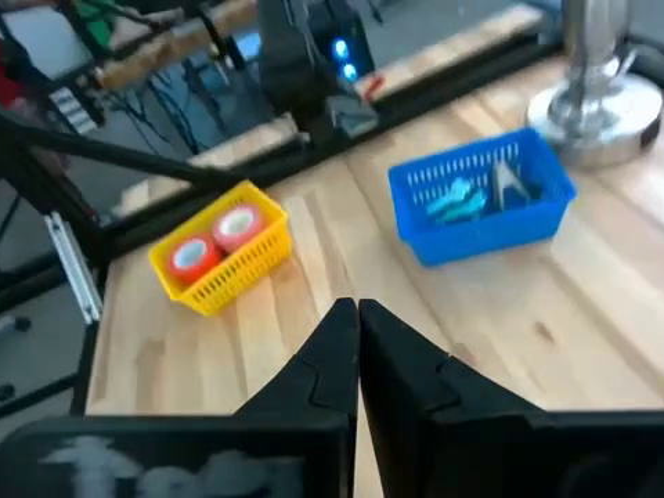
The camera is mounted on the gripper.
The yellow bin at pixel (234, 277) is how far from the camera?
approx. 19.6 in

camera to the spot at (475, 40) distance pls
approx. 28.5 in

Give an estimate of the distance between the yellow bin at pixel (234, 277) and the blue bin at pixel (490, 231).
approx. 10.7 in

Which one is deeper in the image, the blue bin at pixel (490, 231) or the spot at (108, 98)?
the spot at (108, 98)

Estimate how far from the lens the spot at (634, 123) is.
approx. 17.4 in

